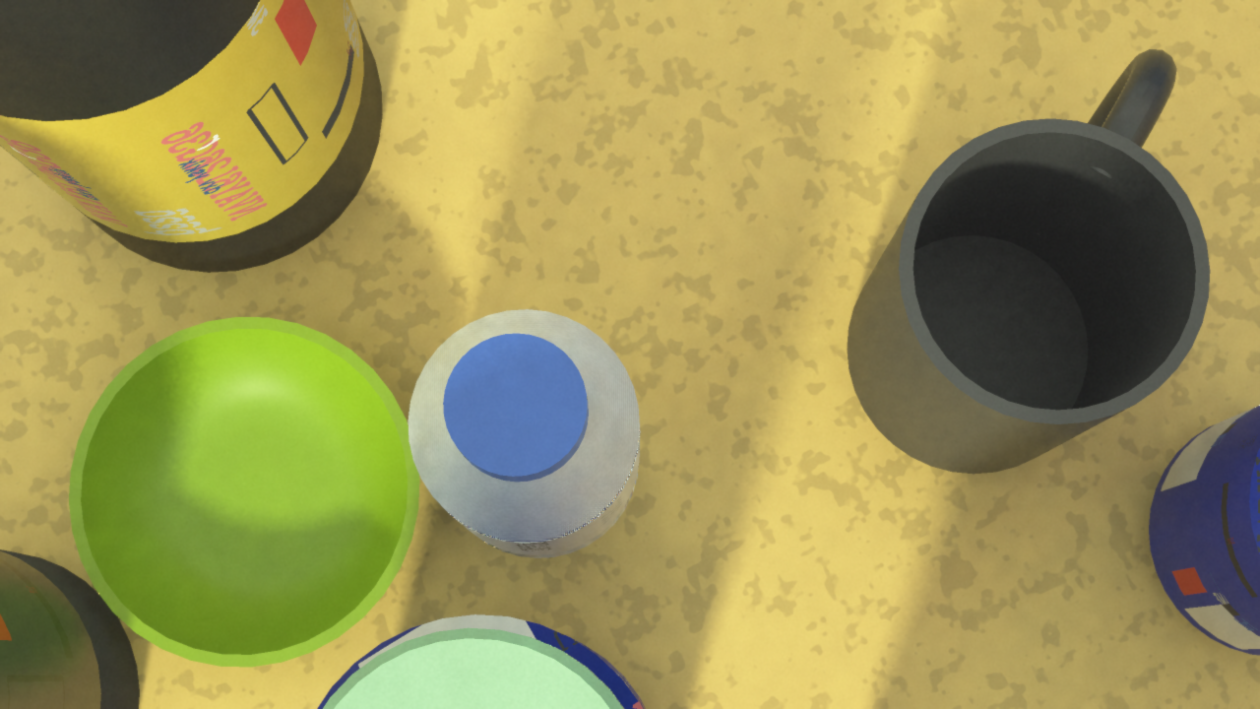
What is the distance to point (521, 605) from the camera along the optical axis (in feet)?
1.788

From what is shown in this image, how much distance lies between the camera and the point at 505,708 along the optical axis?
1.306 ft

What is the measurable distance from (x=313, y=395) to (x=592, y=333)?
4.01 inches

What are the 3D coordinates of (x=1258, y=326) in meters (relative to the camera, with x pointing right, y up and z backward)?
(0.165, 0.007, -0.555)

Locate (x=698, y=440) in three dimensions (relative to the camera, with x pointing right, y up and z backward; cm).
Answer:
(1.8, -2.2, -55.1)

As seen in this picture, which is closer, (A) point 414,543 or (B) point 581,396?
(B) point 581,396

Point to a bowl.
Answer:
(243, 491)

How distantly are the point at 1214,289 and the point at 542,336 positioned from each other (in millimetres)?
197

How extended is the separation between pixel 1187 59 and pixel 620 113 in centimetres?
15.2

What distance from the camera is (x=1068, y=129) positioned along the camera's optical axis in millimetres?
449

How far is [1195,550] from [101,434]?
26.9 centimetres

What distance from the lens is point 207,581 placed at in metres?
0.541

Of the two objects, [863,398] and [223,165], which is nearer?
[223,165]

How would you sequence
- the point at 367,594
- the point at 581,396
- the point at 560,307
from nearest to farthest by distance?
the point at 581,396
the point at 367,594
the point at 560,307

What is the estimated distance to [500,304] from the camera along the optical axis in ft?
1.826

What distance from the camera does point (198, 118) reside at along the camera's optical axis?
42.8cm

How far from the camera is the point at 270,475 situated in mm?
546

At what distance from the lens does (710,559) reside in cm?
54.7

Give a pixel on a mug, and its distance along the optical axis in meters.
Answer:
(1033,287), 0.553 meters
